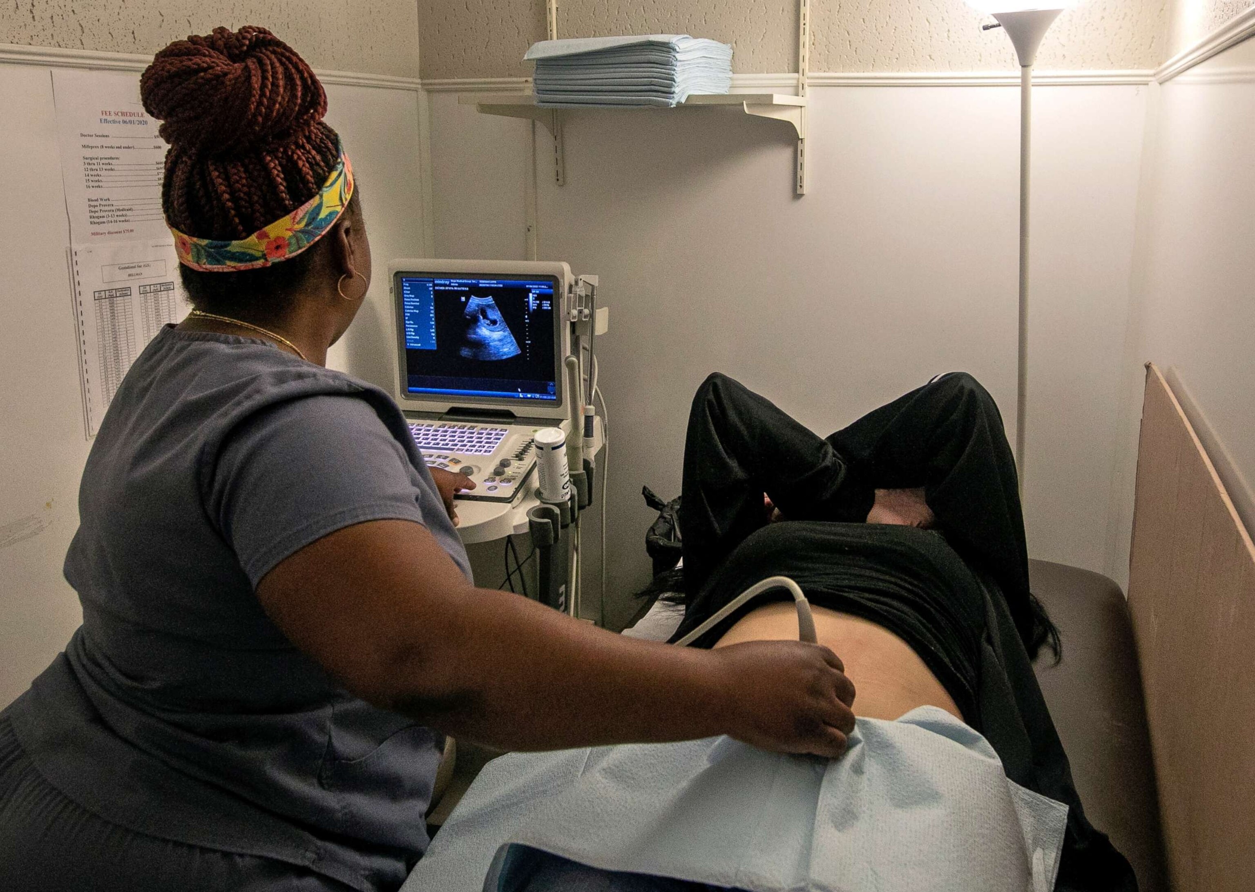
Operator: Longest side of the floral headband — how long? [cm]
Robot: It measures roughly 17 centimetres.
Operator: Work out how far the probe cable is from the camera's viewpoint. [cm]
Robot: 166 centimetres or so.
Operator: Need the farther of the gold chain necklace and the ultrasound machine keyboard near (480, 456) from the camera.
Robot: The ultrasound machine keyboard is more distant.
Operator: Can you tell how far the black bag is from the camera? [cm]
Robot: I'd say 300 centimetres.
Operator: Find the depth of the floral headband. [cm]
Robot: Roughly 153 centimetres from the viewpoint.
